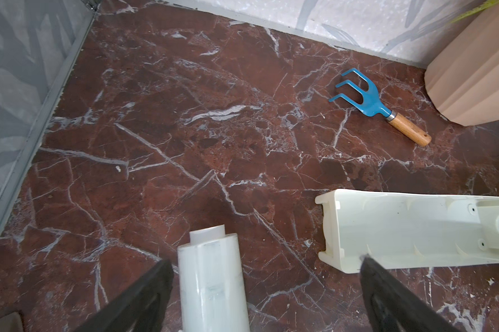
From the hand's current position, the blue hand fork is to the right.
